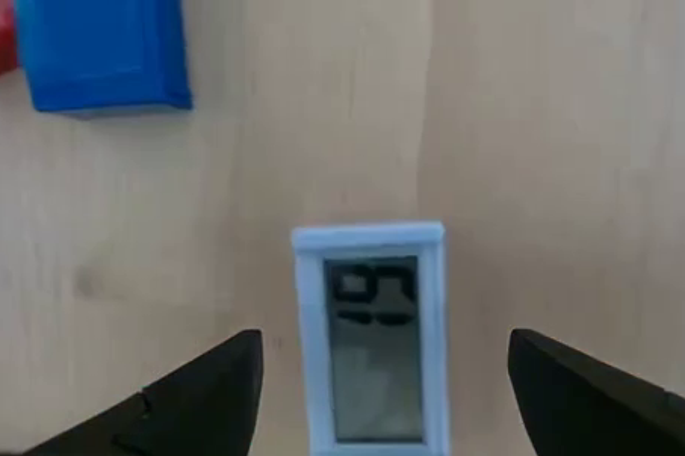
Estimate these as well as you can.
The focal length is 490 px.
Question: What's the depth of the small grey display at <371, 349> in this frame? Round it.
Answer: roughly 12 centimetres

